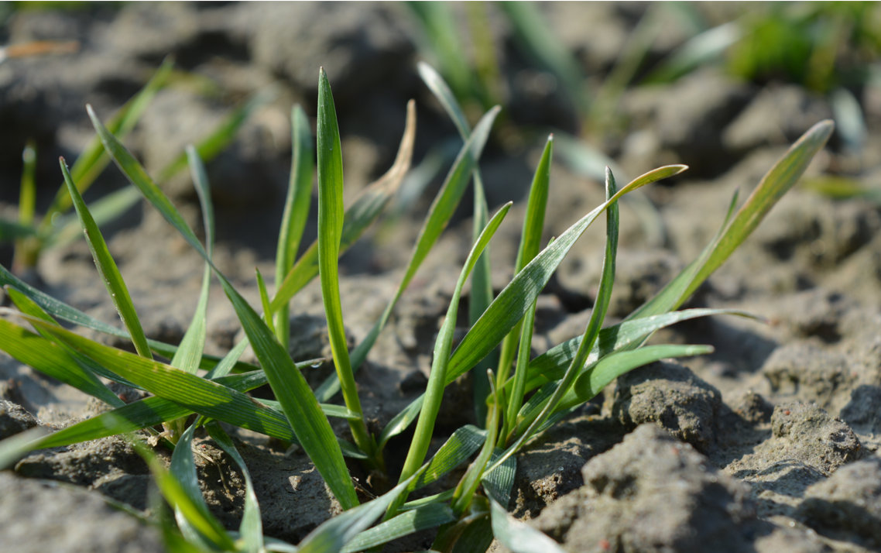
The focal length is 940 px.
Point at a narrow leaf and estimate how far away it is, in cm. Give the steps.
Pixel: (261, 345)
Endpoints: (91, 112), (356, 503)
Span in pixels = √((356 - 91)² + (503 - 112)²) = 472 px
Real span ≈ 10.8 cm
Distance = focal length · real span / span in pixels = 940 · 10.8 / 472 = 21.5 cm
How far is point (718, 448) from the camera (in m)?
0.248
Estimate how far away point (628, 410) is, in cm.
24.5
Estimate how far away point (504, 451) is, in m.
0.234
